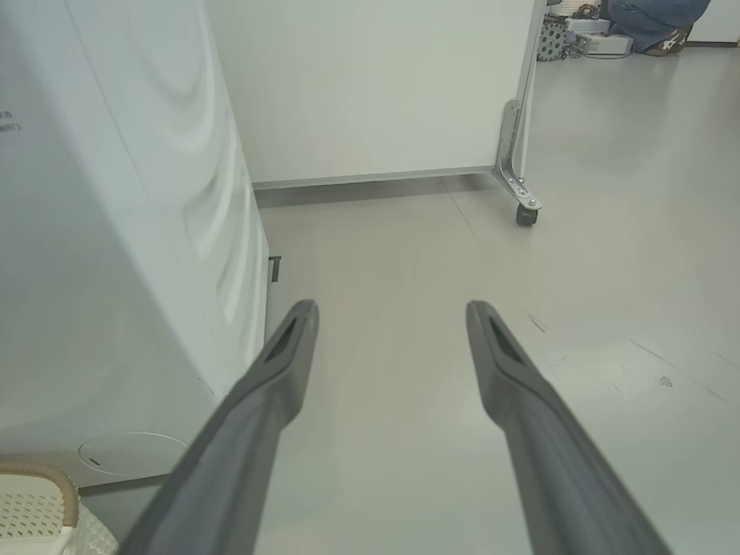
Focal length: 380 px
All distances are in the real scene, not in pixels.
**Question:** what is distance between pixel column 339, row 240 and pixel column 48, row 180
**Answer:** Estimated: 66.2 centimeters.

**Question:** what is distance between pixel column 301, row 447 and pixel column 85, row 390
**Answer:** Estimated: 26.2 centimeters.

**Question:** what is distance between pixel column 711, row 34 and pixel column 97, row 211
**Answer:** Estimated: 375.3 centimeters.

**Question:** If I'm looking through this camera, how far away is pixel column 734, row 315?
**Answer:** 65.2 centimeters, roughly.

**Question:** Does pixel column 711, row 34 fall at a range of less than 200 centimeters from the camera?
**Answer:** no

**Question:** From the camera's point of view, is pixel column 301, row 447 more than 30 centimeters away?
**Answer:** yes

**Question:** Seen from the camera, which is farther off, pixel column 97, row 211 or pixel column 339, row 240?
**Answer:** I think pixel column 339, row 240.

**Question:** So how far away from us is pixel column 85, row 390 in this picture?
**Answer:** The camera is 31.3 centimeters from pixel column 85, row 390.

